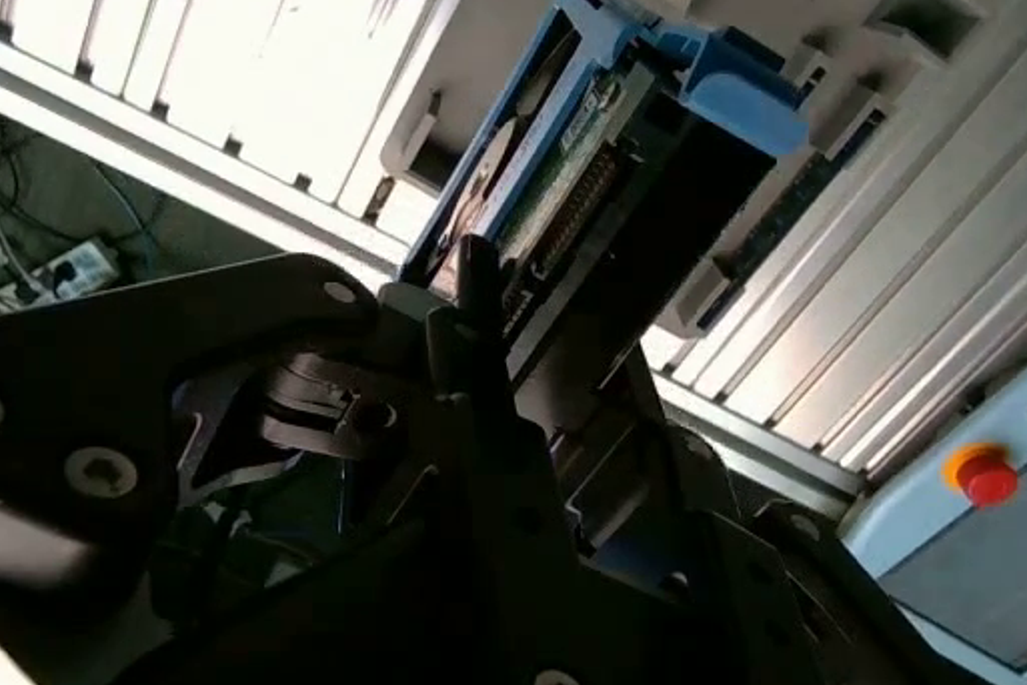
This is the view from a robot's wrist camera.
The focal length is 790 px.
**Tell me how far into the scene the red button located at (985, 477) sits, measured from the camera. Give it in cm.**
About 45.3 cm from the camera.

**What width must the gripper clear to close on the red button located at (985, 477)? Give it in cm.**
Roughly 3.0 cm.

